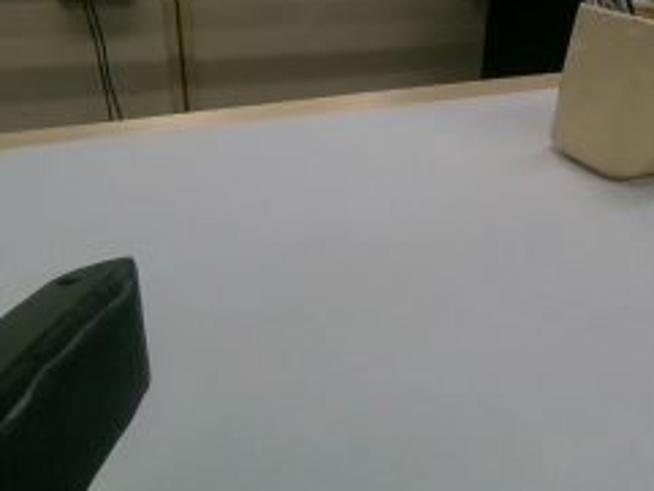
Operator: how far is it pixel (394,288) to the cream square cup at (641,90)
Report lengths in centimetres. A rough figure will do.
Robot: 22
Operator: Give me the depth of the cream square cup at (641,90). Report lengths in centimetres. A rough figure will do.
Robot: 37
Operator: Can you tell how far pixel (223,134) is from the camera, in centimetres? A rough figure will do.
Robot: 45
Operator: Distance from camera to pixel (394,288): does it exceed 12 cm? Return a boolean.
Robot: true
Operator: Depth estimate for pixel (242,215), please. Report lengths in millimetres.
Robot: 346
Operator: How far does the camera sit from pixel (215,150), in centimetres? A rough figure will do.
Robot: 42
